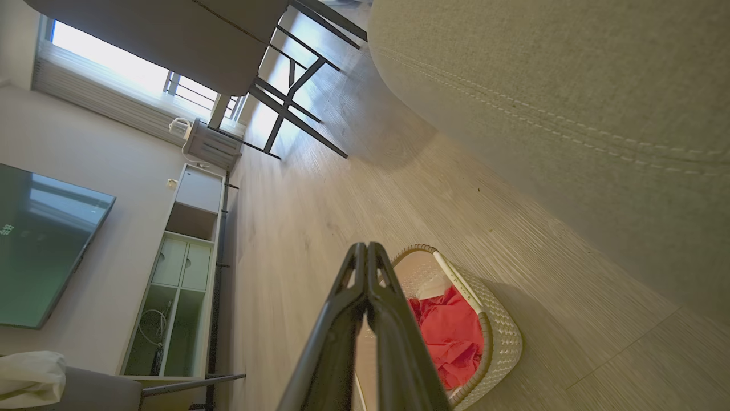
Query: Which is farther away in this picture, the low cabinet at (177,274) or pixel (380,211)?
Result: the low cabinet at (177,274)
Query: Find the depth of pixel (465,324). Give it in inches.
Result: about 16.8in
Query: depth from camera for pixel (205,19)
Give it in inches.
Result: about 28.6in
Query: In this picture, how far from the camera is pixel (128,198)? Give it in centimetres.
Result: about 222.7cm
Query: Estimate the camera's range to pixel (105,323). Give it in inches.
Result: about 60.3in
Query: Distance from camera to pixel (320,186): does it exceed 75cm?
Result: yes
